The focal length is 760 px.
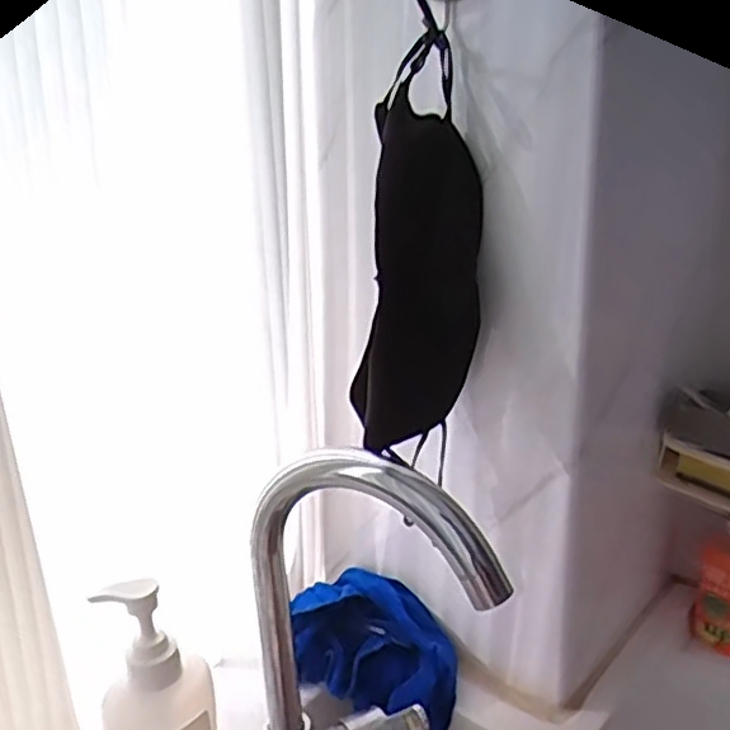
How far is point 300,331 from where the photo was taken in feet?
2.16

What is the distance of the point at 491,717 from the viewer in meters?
0.61

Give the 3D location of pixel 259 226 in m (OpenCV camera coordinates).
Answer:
(-0.082, -0.108, 0.599)

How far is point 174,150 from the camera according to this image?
2.026 feet

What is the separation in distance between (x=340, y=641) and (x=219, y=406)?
0.748ft

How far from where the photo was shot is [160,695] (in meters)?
0.45

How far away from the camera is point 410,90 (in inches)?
21.08

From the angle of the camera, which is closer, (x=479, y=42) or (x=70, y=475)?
(x=479, y=42)

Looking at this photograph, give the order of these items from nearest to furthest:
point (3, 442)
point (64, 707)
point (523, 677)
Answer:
point (3, 442) < point (64, 707) < point (523, 677)

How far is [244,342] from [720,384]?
42.5 centimetres

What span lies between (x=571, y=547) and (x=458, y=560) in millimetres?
215

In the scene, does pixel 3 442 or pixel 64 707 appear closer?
pixel 3 442

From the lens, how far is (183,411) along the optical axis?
695 mm

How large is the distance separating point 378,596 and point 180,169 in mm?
397

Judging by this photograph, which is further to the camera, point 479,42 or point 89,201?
point 89,201

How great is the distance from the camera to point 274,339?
0.64m

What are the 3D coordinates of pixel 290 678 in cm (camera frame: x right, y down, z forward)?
(-5.2, 21.8, 52.6)

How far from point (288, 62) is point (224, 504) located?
15.01 inches

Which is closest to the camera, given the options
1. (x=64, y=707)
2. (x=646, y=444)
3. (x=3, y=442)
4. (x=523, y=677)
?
(x=3, y=442)

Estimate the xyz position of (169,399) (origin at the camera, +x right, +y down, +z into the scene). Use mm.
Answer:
(-178, 31, 696)

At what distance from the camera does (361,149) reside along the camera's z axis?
60.0cm

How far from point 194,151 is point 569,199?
0.30m

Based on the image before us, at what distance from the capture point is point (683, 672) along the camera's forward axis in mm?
679
